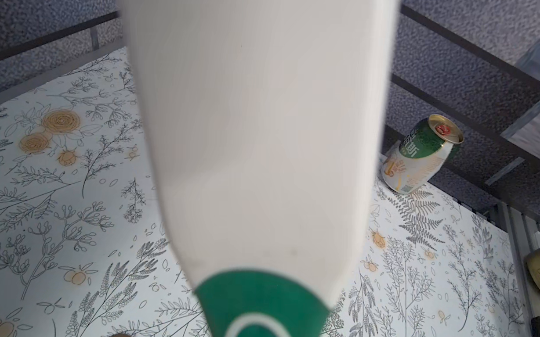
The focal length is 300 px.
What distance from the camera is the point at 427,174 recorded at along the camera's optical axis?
44.3 cm

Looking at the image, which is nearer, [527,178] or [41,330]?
[41,330]

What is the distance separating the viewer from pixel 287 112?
4.3cm

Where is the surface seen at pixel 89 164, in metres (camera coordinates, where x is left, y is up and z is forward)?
(0.206, 0.004, 0.331)

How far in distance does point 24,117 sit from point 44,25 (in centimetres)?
13.2

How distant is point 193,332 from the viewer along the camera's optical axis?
0.27m

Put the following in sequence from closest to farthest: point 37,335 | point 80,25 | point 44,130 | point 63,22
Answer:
point 37,335 < point 44,130 < point 63,22 < point 80,25

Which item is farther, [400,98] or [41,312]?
[400,98]

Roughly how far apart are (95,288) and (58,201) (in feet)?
0.32

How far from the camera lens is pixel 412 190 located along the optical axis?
47.0cm

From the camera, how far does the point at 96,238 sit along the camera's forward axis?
289 mm

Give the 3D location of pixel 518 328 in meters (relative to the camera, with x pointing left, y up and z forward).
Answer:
(-0.330, -0.200, 0.405)

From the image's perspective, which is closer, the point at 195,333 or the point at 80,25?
the point at 195,333

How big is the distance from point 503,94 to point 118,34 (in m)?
0.64

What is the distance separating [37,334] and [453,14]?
600 millimetres

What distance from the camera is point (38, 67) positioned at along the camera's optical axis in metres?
0.40

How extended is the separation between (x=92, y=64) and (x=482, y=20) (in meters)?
0.56

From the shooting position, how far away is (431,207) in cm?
49.7

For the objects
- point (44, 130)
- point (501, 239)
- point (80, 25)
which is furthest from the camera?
point (501, 239)

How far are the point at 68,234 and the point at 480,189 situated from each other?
0.67 m

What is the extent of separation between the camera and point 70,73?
0.40 m

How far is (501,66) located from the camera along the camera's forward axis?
453 millimetres

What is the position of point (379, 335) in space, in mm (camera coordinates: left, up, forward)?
(-120, -172, 332)
